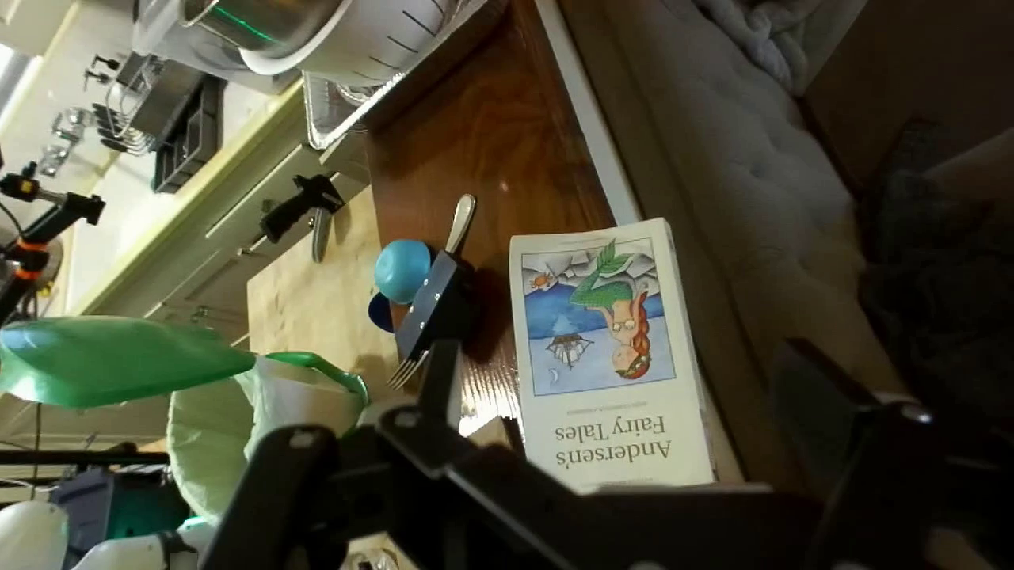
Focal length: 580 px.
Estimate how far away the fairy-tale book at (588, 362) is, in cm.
43.8
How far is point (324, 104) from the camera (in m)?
0.75
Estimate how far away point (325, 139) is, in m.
0.74
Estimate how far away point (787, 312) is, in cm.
75.7
